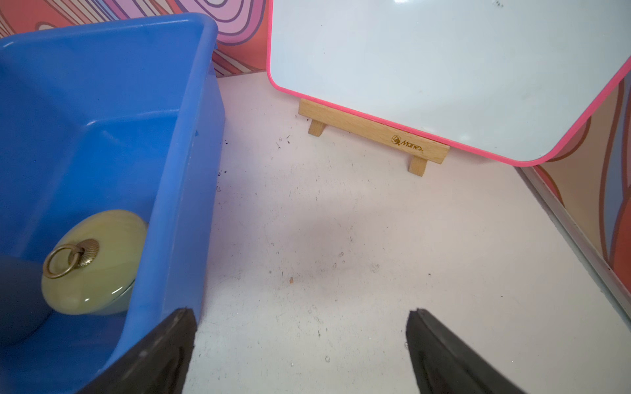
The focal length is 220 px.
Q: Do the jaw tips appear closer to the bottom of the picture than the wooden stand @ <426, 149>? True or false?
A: true
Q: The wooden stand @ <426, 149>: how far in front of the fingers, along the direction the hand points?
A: ~7.6 inches
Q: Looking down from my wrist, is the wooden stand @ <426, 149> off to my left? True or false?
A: false
